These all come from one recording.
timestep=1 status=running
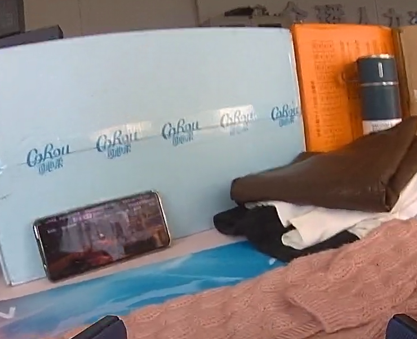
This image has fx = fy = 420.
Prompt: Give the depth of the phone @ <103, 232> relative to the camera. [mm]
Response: 493

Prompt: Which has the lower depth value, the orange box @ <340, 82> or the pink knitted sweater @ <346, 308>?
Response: pink knitted sweater

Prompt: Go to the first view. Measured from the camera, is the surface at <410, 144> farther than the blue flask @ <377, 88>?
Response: nope

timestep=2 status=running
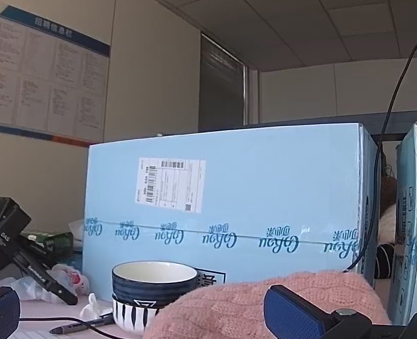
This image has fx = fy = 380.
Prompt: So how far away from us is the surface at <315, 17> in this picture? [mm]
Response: 3224

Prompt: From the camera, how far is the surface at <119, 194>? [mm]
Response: 616

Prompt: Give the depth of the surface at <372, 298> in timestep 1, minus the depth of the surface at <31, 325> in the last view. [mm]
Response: -159

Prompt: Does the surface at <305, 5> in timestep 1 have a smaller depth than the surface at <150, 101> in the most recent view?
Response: nope

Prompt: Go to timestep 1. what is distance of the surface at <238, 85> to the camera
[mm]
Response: 598

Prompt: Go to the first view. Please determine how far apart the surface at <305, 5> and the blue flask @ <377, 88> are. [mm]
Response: 4318

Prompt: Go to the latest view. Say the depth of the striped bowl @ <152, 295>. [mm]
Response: 427

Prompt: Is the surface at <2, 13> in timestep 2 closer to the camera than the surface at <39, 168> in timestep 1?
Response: nope

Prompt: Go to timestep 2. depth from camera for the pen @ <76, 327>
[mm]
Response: 426

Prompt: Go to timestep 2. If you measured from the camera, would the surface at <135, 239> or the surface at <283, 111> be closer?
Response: surface at <135, 239>

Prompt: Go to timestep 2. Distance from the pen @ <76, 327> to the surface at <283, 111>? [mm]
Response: 4241

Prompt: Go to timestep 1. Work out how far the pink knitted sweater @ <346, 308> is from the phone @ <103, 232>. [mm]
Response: 325

